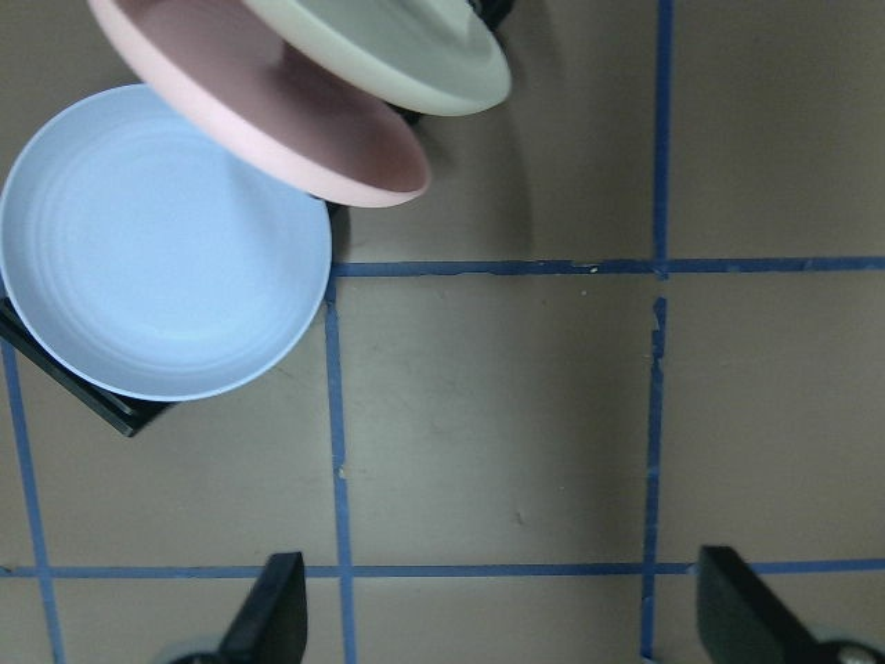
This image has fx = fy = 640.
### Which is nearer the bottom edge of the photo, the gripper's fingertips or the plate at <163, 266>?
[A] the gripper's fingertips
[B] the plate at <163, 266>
A

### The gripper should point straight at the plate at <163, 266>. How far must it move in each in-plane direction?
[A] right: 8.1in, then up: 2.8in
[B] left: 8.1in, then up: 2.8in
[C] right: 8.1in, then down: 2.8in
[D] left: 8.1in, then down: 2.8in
B

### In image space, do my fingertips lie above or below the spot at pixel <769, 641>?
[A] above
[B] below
A

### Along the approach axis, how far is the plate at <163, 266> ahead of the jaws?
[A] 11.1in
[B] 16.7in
A

